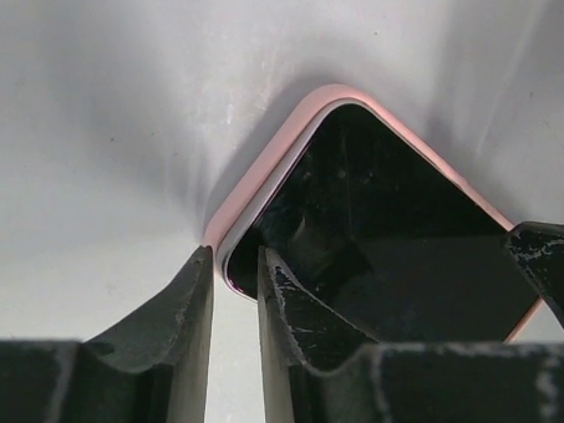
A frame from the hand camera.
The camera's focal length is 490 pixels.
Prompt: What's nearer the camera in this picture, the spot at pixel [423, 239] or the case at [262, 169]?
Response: case at [262, 169]

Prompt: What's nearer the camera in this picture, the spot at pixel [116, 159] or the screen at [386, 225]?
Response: spot at pixel [116, 159]

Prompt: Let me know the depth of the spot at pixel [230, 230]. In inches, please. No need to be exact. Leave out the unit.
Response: 6

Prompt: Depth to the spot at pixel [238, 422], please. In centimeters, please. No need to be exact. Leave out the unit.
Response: 20

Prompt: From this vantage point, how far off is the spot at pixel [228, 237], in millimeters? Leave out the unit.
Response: 161

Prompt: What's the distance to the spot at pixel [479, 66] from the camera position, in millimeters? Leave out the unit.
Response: 179

